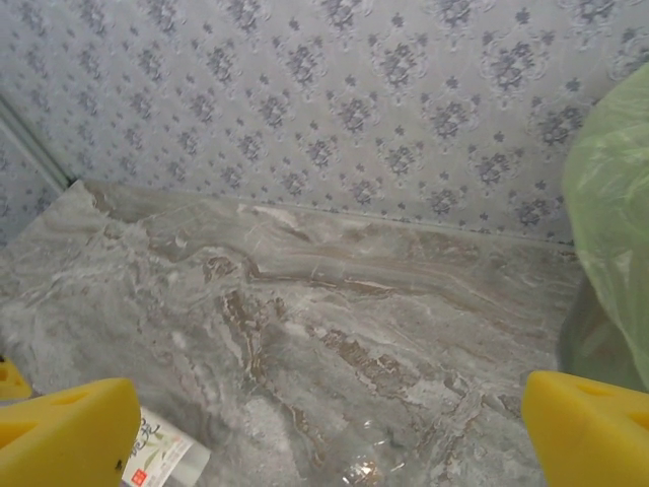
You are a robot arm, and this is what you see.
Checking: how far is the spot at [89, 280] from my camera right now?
~0.610 metres.
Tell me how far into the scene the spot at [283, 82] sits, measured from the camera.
~0.497 metres.
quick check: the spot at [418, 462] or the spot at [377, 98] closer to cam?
The spot at [418, 462].
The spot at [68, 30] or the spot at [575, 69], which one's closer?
The spot at [575, 69].
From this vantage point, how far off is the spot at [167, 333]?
~0.523 metres.
